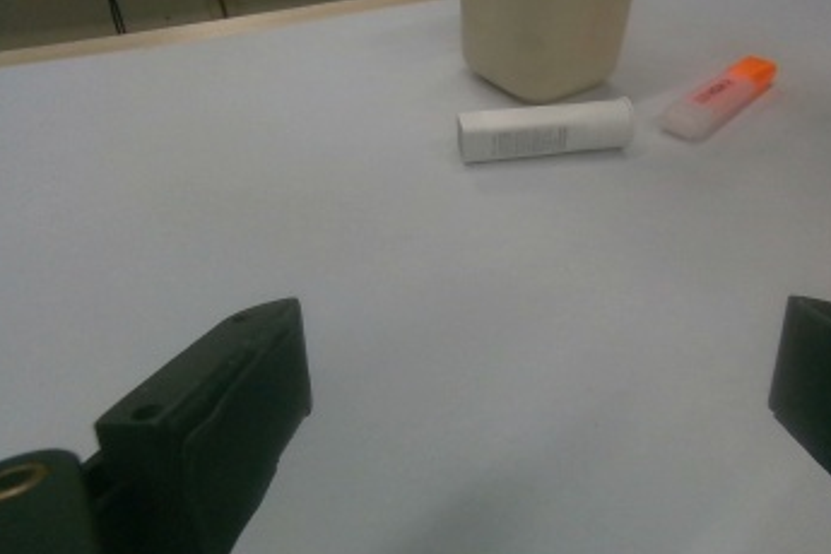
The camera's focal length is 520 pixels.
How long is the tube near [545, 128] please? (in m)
0.089
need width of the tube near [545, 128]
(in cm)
2.3
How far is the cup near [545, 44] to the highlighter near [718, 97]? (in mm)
107
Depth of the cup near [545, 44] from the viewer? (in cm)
28.0
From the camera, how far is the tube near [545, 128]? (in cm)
25.7
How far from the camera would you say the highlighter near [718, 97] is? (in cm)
30.1
